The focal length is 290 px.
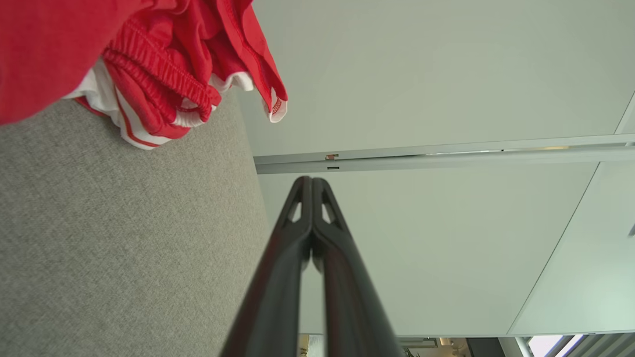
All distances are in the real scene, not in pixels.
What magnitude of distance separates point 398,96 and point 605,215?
65.8 centimetres

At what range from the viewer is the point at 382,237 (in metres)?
0.840

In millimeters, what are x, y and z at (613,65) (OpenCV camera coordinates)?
(566, -215, 536)

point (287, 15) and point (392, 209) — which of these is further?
point (392, 209)

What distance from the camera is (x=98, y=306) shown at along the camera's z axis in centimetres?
13.4

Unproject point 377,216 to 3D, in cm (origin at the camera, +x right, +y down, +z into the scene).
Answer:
(16.7, 10.5, 80.5)

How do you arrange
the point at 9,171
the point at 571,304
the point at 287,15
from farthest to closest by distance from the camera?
the point at 571,304 → the point at 287,15 → the point at 9,171

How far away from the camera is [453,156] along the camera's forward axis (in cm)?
69.4

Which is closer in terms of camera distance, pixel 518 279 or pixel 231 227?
pixel 231 227

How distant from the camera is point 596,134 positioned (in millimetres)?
630

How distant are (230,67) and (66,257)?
0.463 feet

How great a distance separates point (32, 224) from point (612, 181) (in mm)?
1026

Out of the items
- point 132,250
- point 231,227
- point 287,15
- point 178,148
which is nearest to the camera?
point 132,250

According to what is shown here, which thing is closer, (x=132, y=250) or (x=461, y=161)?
(x=132, y=250)

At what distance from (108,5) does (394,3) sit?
545mm

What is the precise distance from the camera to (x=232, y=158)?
322mm

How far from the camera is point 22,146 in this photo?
10.3 centimetres

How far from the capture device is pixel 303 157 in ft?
2.407

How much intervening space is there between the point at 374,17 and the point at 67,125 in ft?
1.782

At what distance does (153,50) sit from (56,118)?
5.4cm

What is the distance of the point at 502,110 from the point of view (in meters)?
0.619

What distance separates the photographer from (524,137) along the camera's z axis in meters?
0.650

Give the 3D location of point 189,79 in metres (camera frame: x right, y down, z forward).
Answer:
(-0.073, -0.057, 0.157)
